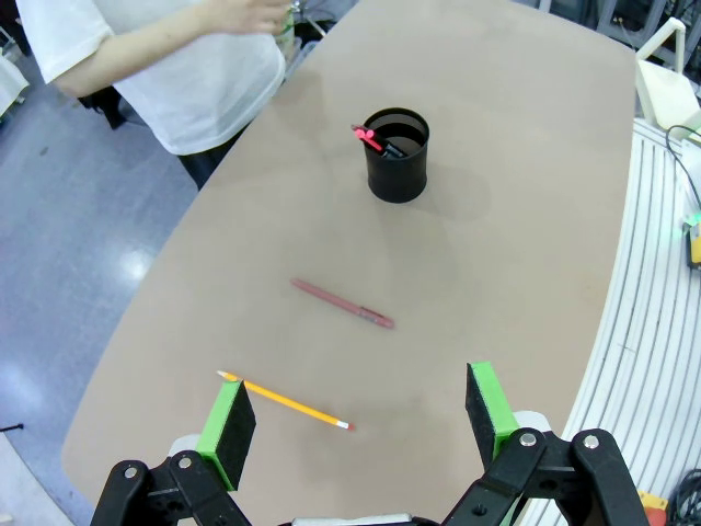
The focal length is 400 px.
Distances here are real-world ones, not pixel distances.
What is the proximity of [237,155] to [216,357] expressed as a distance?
1.055ft

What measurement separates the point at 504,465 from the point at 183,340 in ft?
1.635

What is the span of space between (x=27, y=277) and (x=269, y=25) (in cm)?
224.0

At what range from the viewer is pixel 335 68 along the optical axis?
0.653 meters

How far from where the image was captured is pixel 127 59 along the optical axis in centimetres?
44.0

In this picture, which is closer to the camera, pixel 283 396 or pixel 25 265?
pixel 283 396

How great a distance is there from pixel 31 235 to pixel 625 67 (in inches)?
112.99

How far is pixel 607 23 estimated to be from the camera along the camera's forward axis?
1723 millimetres

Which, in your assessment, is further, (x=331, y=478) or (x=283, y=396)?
(x=283, y=396)

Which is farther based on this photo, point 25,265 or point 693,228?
point 25,265

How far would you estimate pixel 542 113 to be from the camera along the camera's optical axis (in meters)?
0.566

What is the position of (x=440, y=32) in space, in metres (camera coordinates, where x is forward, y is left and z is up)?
(0.664, -0.172, 0.462)

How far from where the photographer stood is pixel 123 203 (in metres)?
1.835

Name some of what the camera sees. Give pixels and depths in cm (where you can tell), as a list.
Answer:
- black mesh pen holder (394, 153)
- reddish-brown pen (342, 304): 49.0 cm
- pinkish-red pen (369, 136): 44.4 cm
- yellow pen (286, 400): 45.3 cm

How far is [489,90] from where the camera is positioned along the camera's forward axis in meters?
0.595

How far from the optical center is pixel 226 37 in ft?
1.949

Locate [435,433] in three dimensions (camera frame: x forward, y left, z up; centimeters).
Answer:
(42.4, -9.6, -18.7)

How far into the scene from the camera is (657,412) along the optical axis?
1.619 ft
